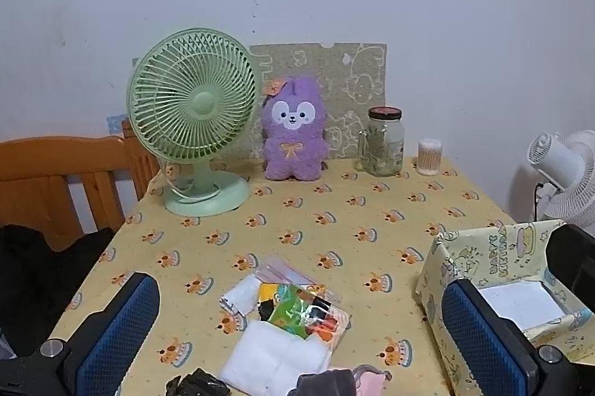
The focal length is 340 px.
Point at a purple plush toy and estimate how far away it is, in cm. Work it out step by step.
Pixel: (296, 149)
Endpoints: (291, 77), (297, 179)
Size in pixels = √((297 - 291)² + (179 - 77)²) = 102 px
True size ≈ 22.7 cm
Depth = focal length × true size / size in pixels = 340 × 22.7 / 102 = 75.7 cm
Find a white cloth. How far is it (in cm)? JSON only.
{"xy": [268, 360], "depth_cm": 28.3}
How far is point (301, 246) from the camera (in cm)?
51.0
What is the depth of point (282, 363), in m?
0.278
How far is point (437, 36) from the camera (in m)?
0.735
